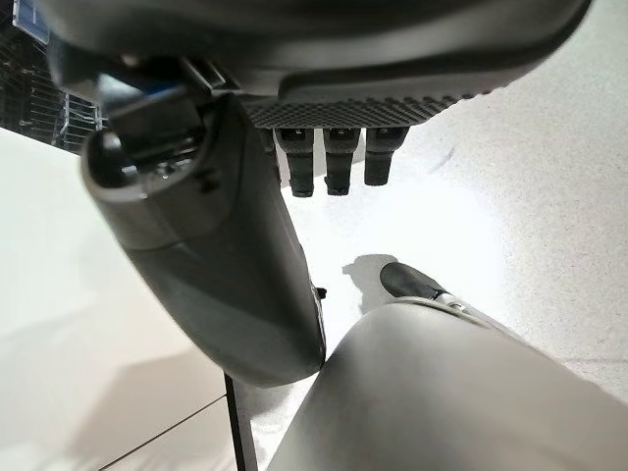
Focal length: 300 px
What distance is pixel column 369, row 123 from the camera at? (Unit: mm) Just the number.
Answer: 88
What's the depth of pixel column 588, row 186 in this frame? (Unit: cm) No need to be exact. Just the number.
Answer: 54
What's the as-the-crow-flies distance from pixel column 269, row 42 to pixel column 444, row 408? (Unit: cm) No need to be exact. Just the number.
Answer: 8
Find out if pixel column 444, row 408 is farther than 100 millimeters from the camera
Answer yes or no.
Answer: no
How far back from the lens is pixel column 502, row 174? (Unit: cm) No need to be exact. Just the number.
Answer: 58
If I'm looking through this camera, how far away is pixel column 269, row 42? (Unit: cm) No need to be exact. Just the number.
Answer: 5
